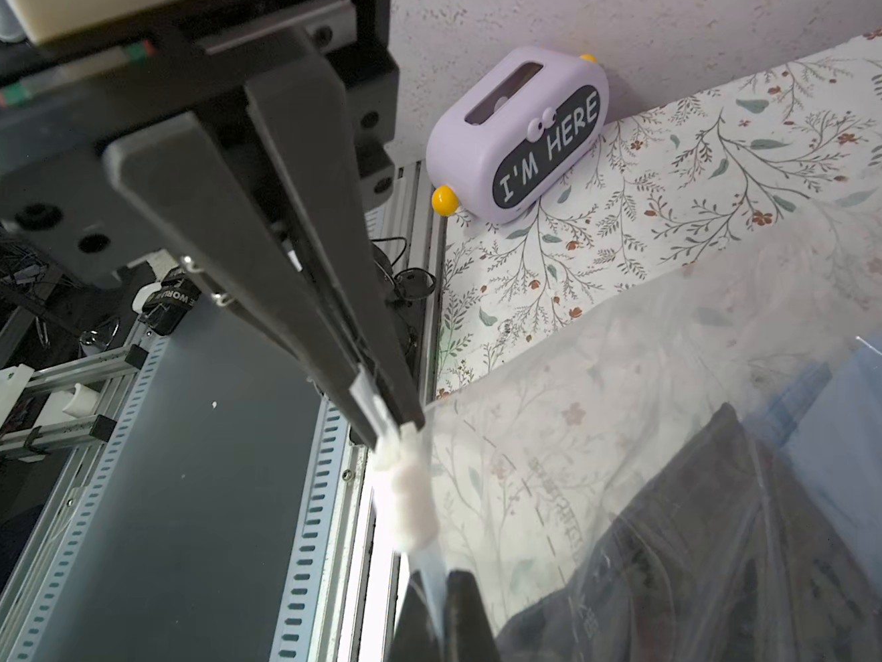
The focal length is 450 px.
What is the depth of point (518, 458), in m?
0.39
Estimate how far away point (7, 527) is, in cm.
83.6
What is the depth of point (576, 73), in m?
0.47
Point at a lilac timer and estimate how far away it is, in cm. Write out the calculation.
Position in the image: (512, 136)
Endpoints: (470, 89), (557, 178)
Size in the image = √((557 − 470)² + (178 − 89)²) = 124 px
True size ≈ 13.5 cm
Depth = focal length × true size / size in the image = 450 × 13.5 / 124 = 49.0 cm
